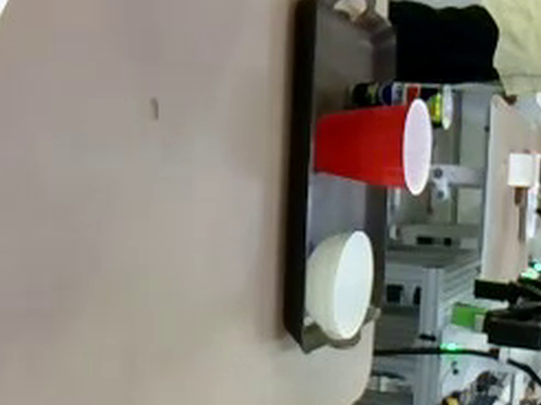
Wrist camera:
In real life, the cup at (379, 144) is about 0.13 m long.
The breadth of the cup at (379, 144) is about 0.08 m.
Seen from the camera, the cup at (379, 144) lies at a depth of 0.79 m.
